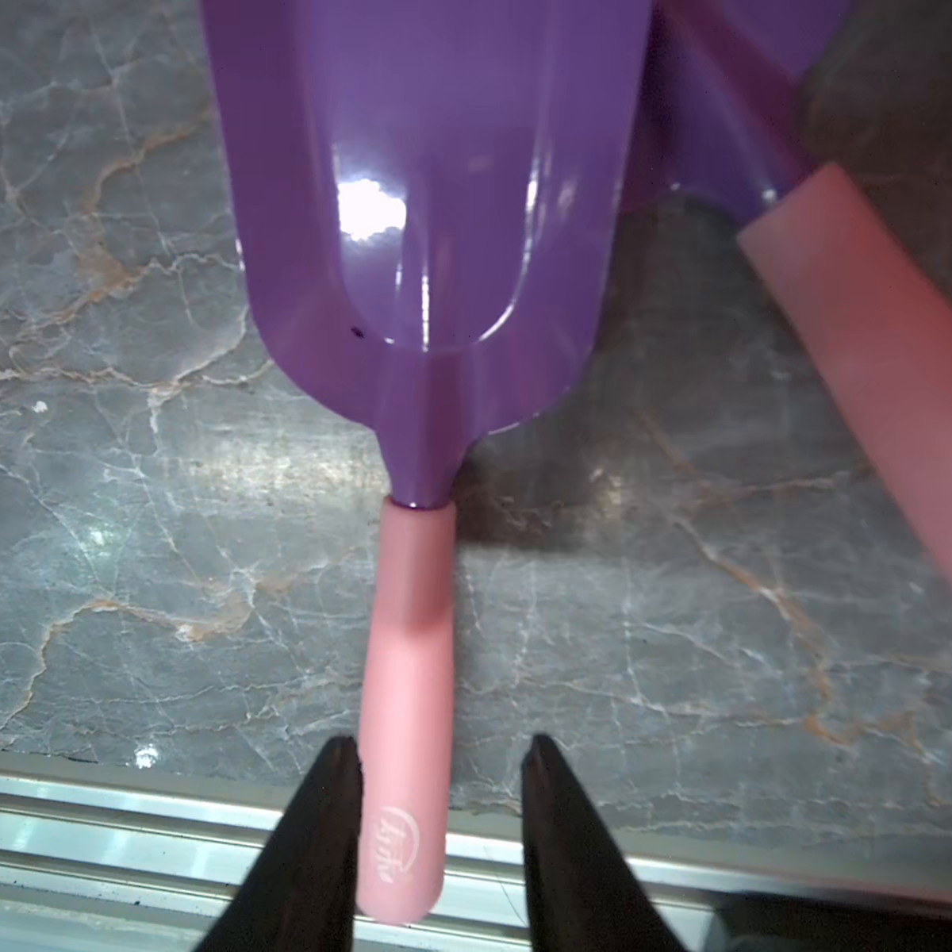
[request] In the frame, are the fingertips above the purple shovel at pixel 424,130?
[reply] no
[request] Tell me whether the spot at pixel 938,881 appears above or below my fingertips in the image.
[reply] below
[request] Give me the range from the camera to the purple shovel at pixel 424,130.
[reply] 9.6 centimeters
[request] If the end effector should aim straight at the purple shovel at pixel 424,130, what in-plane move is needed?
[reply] left 0.3 centimeters, up 9.5 centimeters
